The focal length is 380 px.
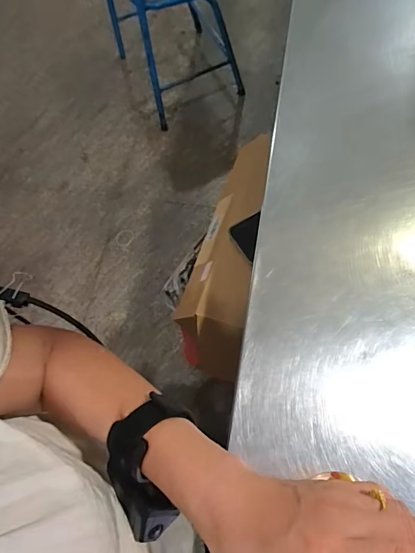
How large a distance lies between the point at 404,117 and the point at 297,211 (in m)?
0.215

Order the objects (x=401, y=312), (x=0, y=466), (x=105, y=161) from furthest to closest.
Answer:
(x=105, y=161)
(x=401, y=312)
(x=0, y=466)

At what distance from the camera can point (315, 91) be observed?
55.3cm

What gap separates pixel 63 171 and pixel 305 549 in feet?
4.575

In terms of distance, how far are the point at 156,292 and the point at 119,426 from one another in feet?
3.085

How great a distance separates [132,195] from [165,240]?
19.9cm

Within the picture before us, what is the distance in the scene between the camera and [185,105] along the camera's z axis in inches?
58.18

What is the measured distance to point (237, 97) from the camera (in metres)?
1.472

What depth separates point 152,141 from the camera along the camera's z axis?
4.636 feet

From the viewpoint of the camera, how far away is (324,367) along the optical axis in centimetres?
41.0

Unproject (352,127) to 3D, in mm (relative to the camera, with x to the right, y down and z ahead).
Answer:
(209, -204, 533)

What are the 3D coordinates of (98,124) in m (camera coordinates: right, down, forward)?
(-0.347, -0.506, 1.472)

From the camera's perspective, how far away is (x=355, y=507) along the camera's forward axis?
19.4 cm

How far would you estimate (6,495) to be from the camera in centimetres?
20.9

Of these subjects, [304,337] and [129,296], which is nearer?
[304,337]

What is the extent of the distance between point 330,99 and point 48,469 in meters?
0.551

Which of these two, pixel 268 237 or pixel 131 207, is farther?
pixel 131 207

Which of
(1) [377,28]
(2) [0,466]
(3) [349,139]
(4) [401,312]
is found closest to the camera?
(2) [0,466]

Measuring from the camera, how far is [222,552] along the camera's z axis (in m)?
0.202

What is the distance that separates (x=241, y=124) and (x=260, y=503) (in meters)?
1.389

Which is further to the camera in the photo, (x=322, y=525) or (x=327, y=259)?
(x=327, y=259)

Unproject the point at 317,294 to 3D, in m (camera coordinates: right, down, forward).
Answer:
(0.134, 0.023, 0.435)

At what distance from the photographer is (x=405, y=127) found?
1.714 ft
